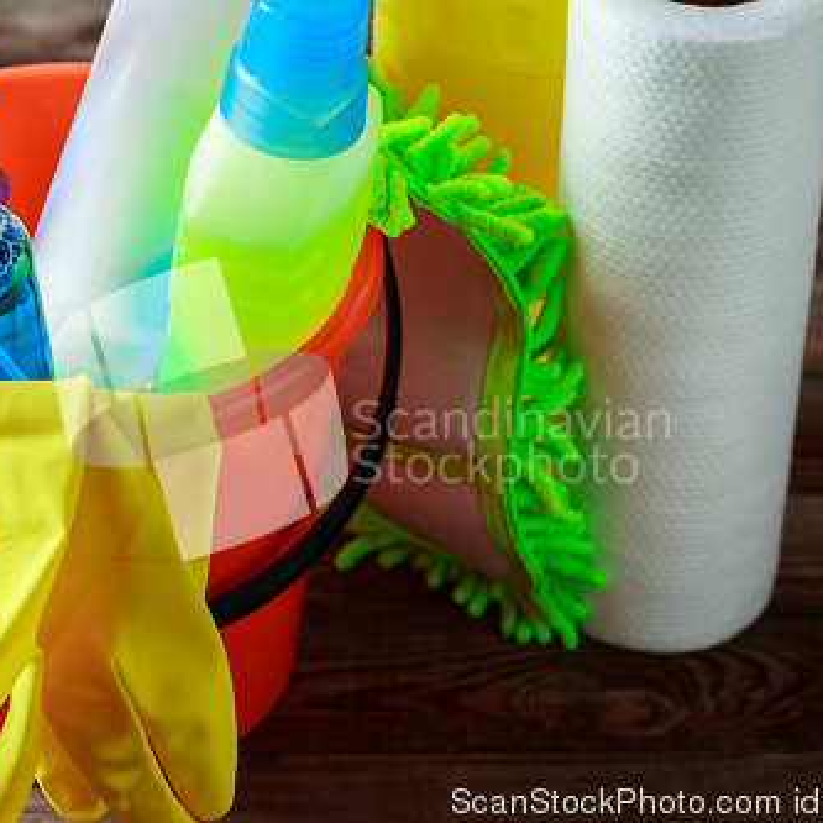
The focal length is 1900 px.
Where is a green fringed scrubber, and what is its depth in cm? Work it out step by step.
Position in the image: (510, 381)
Endpoints: (436, 90), (515, 638)
Apparent size = √((515 - 436)² + (638 - 90)²) = 554 px
Real size ≈ 24.6 cm
Depth = focal length × real size / apparent size = 1900 × 24.6 / 554 = 84.4 cm
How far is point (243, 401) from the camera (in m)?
0.690
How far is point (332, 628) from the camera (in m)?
0.933
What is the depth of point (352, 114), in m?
0.679
